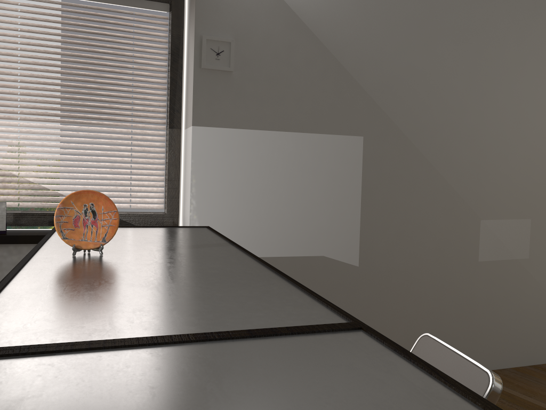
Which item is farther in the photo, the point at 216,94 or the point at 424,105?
the point at 424,105

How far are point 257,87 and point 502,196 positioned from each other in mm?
1970

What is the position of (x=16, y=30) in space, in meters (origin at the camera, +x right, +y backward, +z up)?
(-1.43, -2.63, 0.97)

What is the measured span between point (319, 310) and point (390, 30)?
2.57 meters

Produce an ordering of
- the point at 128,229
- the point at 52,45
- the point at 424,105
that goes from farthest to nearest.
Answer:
the point at 424,105 > the point at 52,45 > the point at 128,229

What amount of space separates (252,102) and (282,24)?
50 centimetres

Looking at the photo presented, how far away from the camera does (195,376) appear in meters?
0.61

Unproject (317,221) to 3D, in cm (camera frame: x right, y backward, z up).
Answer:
(28, -297, -11)

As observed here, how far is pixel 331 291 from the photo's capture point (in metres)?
3.04

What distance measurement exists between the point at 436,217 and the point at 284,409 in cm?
294

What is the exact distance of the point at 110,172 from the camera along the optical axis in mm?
2839

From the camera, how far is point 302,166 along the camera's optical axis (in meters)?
2.91

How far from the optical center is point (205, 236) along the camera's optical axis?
1.90 m

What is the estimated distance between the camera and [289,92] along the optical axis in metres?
2.85

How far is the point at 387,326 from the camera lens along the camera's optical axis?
3.19m

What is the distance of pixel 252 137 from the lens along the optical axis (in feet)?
9.17

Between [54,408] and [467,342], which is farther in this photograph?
[467,342]

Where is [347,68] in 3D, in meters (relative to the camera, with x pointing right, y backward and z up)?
(0.47, -2.96, 0.86)

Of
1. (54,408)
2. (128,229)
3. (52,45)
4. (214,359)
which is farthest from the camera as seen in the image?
(52,45)

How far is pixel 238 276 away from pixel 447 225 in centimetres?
245

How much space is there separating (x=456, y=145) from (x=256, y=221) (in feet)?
4.96

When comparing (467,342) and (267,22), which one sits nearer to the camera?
(267,22)

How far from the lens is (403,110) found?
3.11 m
